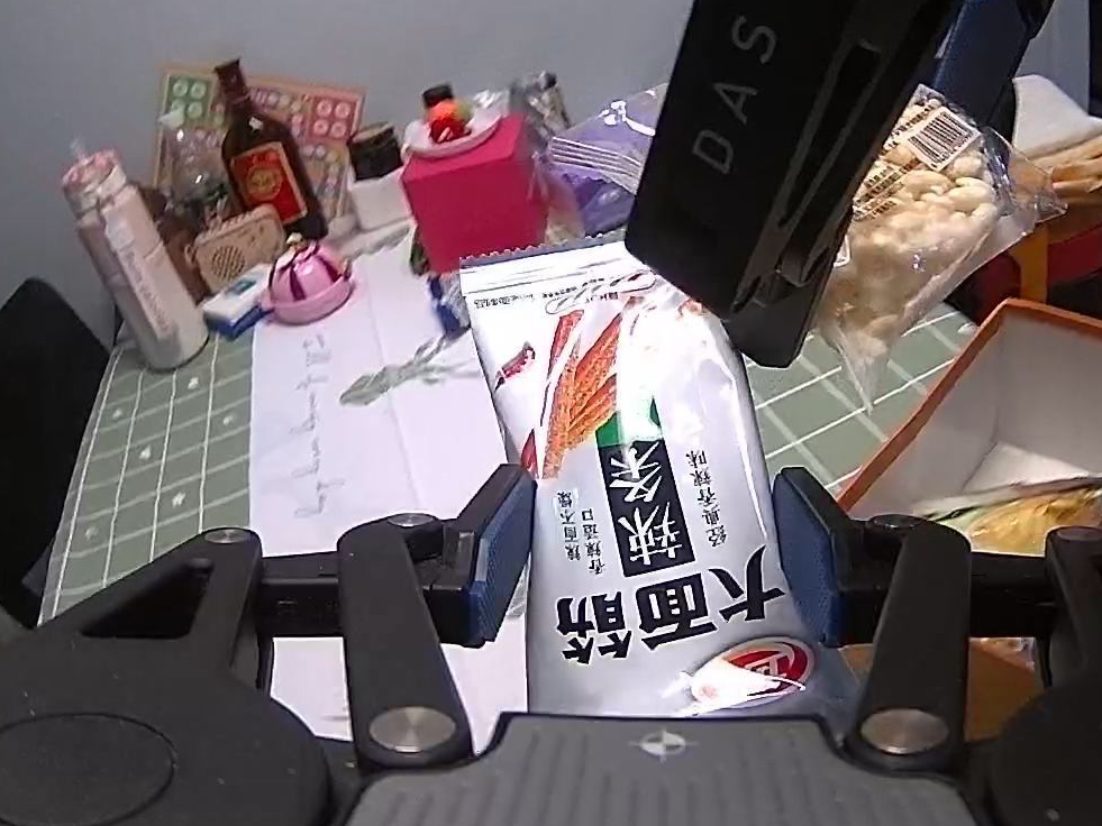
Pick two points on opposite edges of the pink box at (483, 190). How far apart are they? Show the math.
Physical size ≈ 12.6 cm
Endpoints: (413, 213), (534, 175)
Size in pixels = √((534 − 413)² + (213 − 175)²) = 127 px
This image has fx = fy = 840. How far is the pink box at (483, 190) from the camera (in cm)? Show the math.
Distance from the camera = focal length × physical size / size in pixels = 840 × 12.6 / 127 = 83.3 cm
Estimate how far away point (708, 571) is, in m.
0.145
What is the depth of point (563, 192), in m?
0.852
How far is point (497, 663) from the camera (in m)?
0.443
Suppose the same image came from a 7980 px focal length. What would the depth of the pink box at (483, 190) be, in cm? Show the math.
Distance from the camera = focal length × physical size / size in pixels = 7980 × 12.6 / 127 = 791.7 cm
